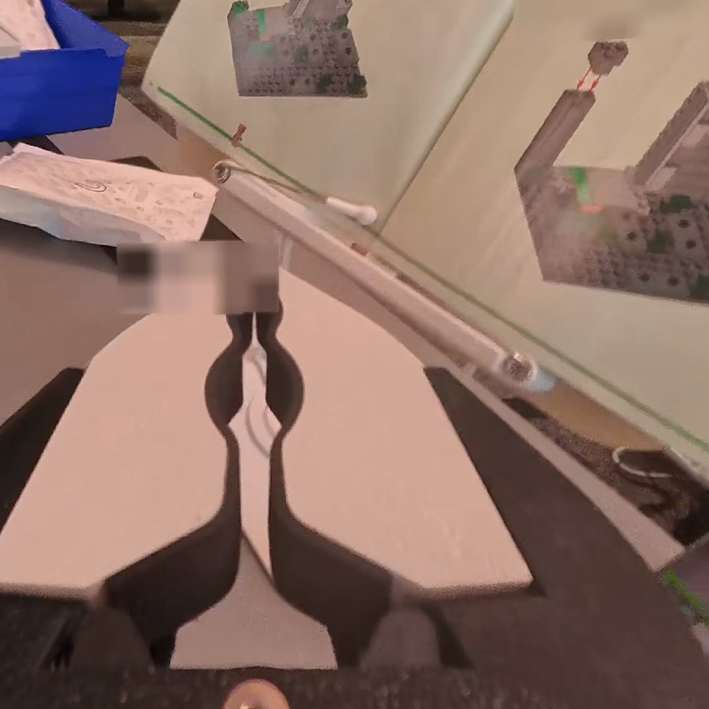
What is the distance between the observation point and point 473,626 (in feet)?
0.215

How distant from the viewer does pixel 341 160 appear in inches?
11.82

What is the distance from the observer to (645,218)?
25.3cm

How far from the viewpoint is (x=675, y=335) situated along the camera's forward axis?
25.7cm

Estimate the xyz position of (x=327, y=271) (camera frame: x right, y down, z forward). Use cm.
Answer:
(-3.4, -8.8, 59.1)

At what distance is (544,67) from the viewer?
260 millimetres

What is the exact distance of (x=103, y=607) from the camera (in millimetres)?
61

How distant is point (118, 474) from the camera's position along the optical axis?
74 mm

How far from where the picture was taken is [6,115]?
55.2 centimetres

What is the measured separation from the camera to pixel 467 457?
0.278 ft

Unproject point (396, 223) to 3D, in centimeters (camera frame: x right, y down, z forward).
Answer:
(1.7, -6.7, 29.2)
